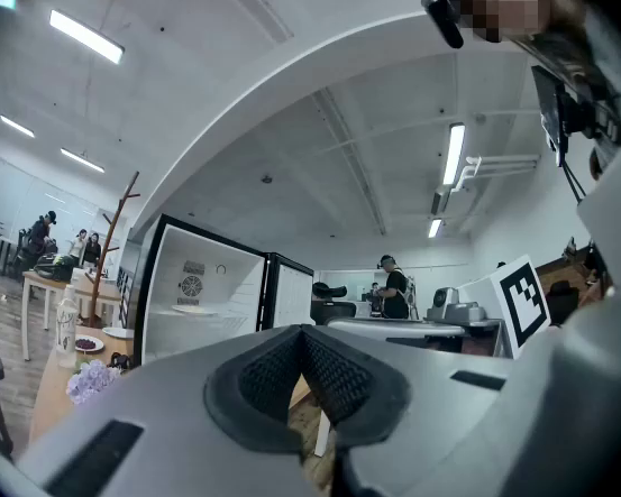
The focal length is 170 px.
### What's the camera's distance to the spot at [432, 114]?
~170.2cm.

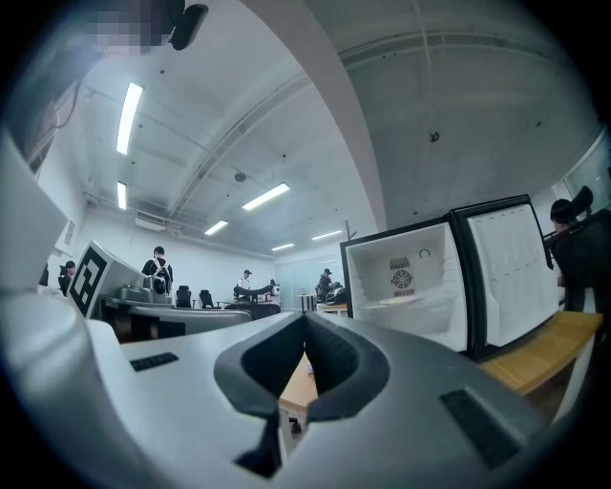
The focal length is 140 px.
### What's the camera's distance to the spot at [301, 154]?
~253.0cm.

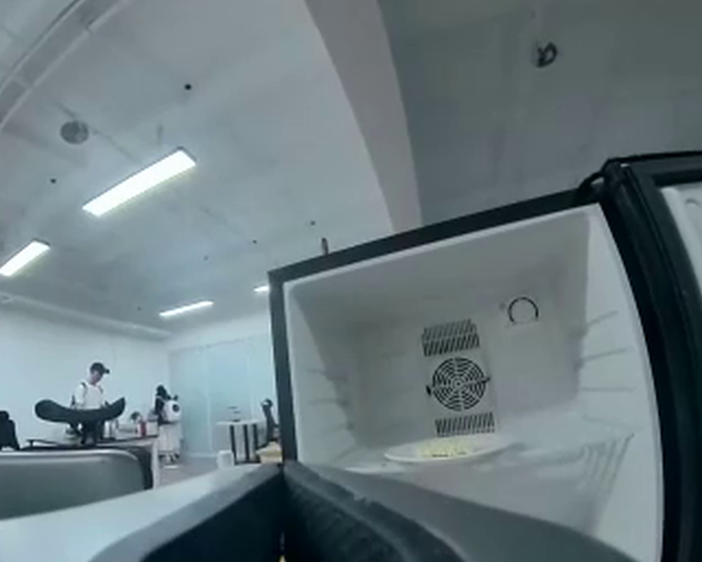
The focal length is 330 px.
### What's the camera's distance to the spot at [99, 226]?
~331.0cm.

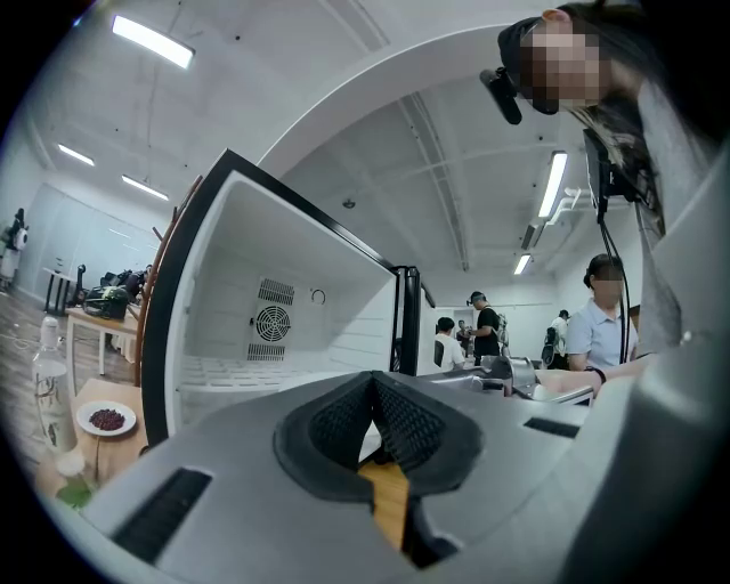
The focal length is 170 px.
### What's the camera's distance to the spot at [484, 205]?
~261.7cm.

